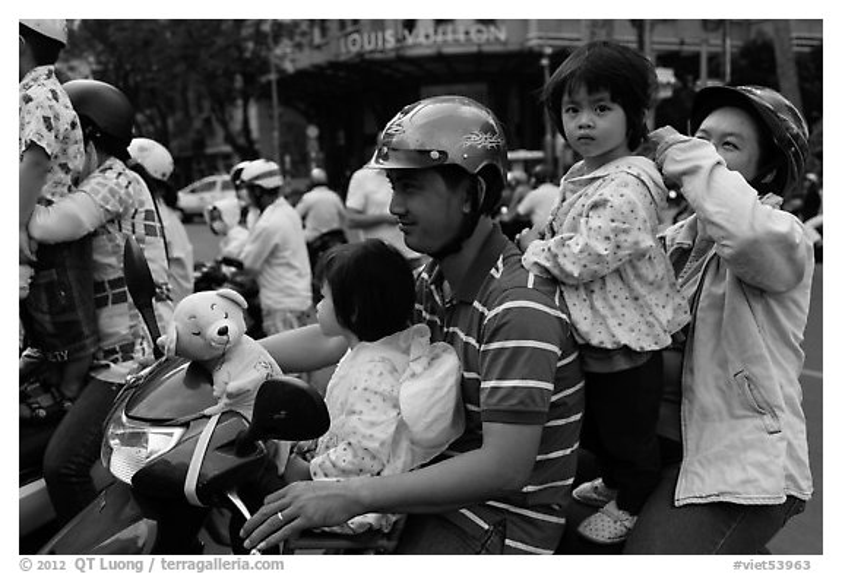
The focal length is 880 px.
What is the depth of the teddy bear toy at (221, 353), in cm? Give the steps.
Edge pixels: (186, 296), (249, 419)
Physical size ≈ 29.9 cm
Apparent size = √((249 - 186)² + (419 - 296)²) = 138 px
Distance from the camera = focal length · physical size / apparent size = 880 · 29.9 / 138 = 190.7 cm
